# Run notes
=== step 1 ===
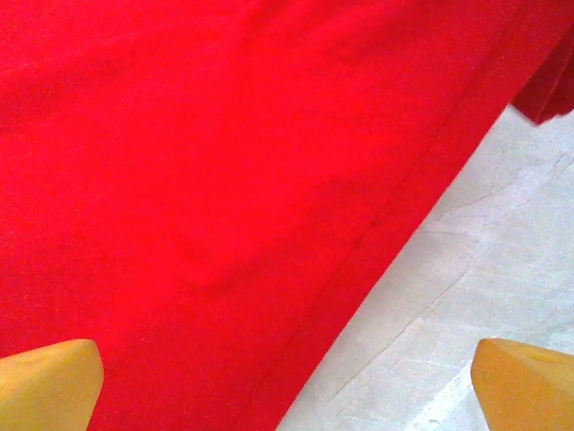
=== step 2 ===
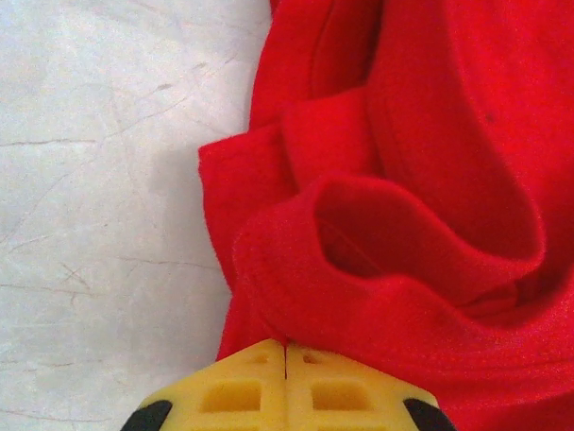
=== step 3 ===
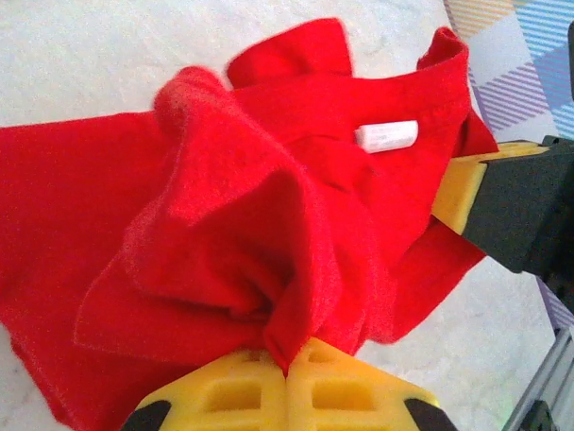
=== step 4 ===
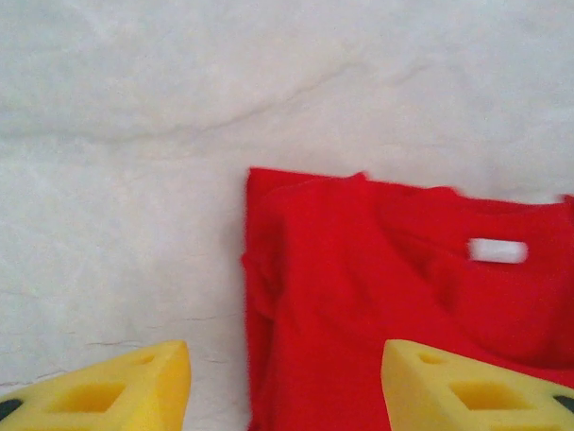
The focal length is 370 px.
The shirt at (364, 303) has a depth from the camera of 172 mm.
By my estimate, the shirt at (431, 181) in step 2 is 92 mm from the camera.
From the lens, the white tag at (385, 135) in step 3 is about 142 mm away.
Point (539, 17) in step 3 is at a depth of 591 mm.
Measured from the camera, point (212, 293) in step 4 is 201 mm away.
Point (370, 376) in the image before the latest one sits 70 mm from the camera.
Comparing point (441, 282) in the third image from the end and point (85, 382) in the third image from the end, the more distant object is point (85, 382) in the third image from the end.
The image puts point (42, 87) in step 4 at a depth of 189 mm.
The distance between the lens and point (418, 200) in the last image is 201 mm.
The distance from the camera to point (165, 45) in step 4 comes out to 215 mm.
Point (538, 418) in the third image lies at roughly 440 mm from the camera.
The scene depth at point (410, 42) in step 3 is 492 mm.
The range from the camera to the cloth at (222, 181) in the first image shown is 202 mm.
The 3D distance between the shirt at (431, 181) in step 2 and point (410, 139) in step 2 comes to 12 mm.
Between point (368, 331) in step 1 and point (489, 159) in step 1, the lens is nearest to point (368, 331) in step 1.
